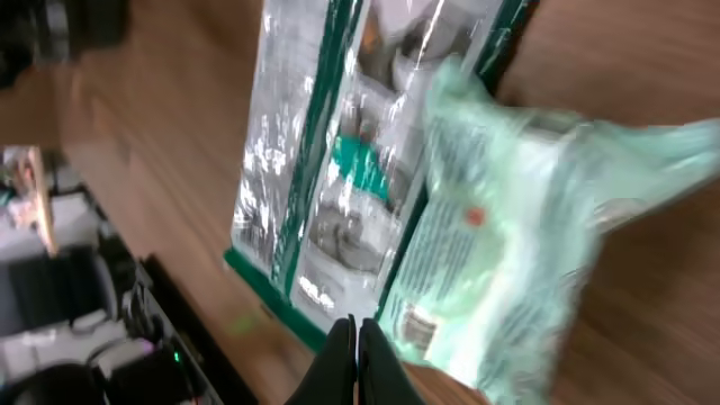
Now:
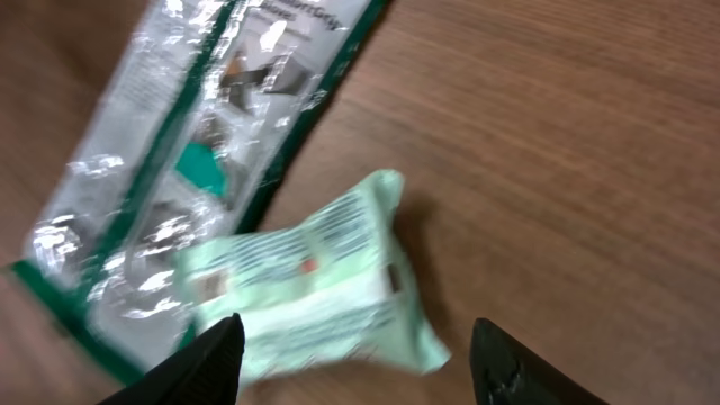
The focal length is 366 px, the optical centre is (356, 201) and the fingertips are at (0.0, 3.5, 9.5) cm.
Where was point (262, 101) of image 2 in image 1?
[414, 77]
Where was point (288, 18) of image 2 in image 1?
out of view
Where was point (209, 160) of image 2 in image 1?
[363, 156]
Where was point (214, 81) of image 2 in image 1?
[352, 56]
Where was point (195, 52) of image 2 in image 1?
[326, 18]
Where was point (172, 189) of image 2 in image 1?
[335, 189]
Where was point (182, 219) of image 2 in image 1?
[351, 221]
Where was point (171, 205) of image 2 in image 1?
[338, 206]
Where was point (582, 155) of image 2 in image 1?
out of view
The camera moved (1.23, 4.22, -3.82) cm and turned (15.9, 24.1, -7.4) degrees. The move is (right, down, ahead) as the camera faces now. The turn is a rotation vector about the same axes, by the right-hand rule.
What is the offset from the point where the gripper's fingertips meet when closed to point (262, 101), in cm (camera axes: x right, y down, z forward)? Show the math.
In image 1: (414, 77)
Lens distortion: small
Corrected for the turn = (414, 77) rotated by (-15.9, -24.1, 7.4) degrees = (266, 181)
Shift in y = 181 - 101 = 80 px
Pixels from centre = 181 - 201 = -20 px
Depth = (focal length * move down - pixels from centre * move ahead) / shift = (366 * 4.22 - (-20) * (-3.82)) / 80 = (1544.52 - 76.4) / 80 = 1468.12 / 80 = 18.4 cm
Right of the camera = (x - centre x) * depth / focal length = (262 - 356) * 18.4 / 366 = -4.7 cm
Down from the camera = (y - centre y) * depth / focal length = (101 - 201) * 18.4 / 366 = -5.0 cm
Offset = (right, down, depth) - fingertips = (-4.7, -5.0, 18.4) - (0.0, 3.5, 9.5) = (-4.7, -8.5, 8.9) cm
Between the fingers? no
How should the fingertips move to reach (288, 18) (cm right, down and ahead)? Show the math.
In image 1: out of view, so can't triangulate
Depth ≈ 18.3 cm
Right of the camera = (x - centre x) * depth / focal length = (288 - 356) * 18.3 / 366 = -3.4 cm
Down from the camera = (y - centre y) * depth / focal length = (18 - 201) * 18.3 / 366 = -9.2 cm
Offset = (right, down, depth) - fingertips = (-3.4, -9.2, 18.3) - (0.0, 3.5, 9.5) = (-3.4, -12.7, 8.8) cm
Between the fingers? no
